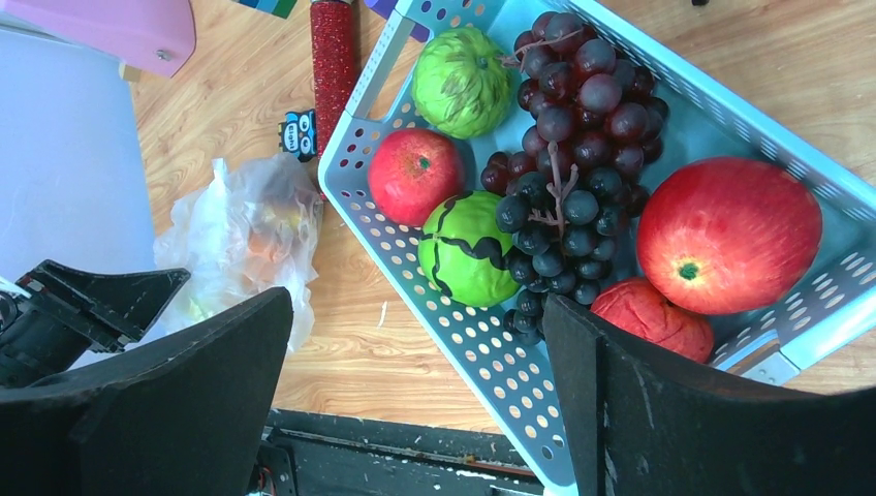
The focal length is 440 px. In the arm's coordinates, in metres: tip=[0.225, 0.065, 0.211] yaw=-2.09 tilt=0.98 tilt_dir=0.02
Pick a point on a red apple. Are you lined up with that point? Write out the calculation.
Red apple: at (728, 240)
Spot straight below the gripper: (567, 260)
Gap right in the picture ≈ 0.078 m
Gap up in the picture ≈ 0.015 m
Picture right, in the arm's axes = (cos(yaw), sin(yaw)) = (cos(-2.09), sin(-2.09)) = (-0.496, -0.868)
Picture up, in the arm's axes = (-sin(yaw), cos(yaw)) = (0.868, -0.496)
Move = gap right × picture right + gap up × picture up = 0.078 × (-0.496, -0.868) + 0.015 × (0.868, -0.496) = (-0.026, -0.075) m
Goal = tip + move = (0.225, 0.065) + (-0.026, -0.075) = (0.199, -0.010) m
Distance to move = √((-0.026)² + (-0.075)²) = 0.079 m
Lined up (within 0.02 m)? 0.079 ≥ 0.02, so no
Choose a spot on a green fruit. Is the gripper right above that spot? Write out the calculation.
Green fruit: at (461, 85)
Spot straight below the gripper: (567, 260)
Gap right in the picture ≈ -0.068 m
Gap up in the picture ≈ 0.107 m
Picture right, in the arm's axes = (cos(yaw), sin(yaw)) = (cos(-2.09), sin(-2.09)) = (-0.496, -0.868)
Picture up, in the arm's axes = (-sin(yaw), cos(yaw)) = (0.868, -0.496)
Move = gap right × picture right + gap up × picture up = -0.068 × (-0.496, -0.868) + 0.107 × (0.868, -0.496) = (0.127, 0.006) m
Goal = tip + move = (0.225, 0.065) + (0.127, 0.006) = (0.352, 0.071) m
Distance to move = √(0.127² + 0.006²) = 0.127 m
Lined up (within 0.02 m)? 0.127 ≥ 0.02, so no
